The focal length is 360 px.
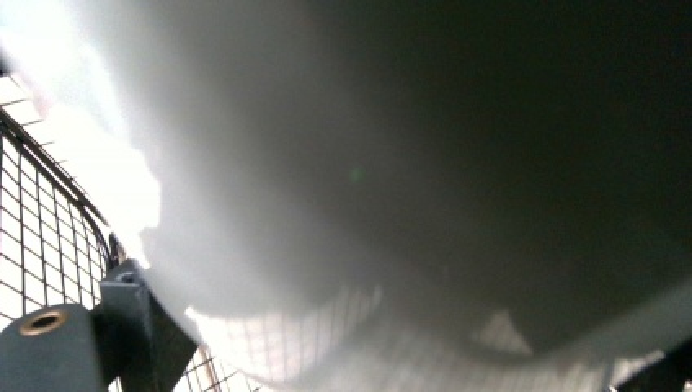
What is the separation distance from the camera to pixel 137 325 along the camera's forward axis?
7.0cm

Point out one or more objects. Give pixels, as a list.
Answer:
- cup (368, 164)

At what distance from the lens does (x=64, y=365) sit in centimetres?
5.8

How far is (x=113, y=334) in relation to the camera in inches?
2.80

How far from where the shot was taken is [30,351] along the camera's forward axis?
0.196 feet

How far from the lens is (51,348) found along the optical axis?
60mm

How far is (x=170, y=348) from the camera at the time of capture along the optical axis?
2.94 inches
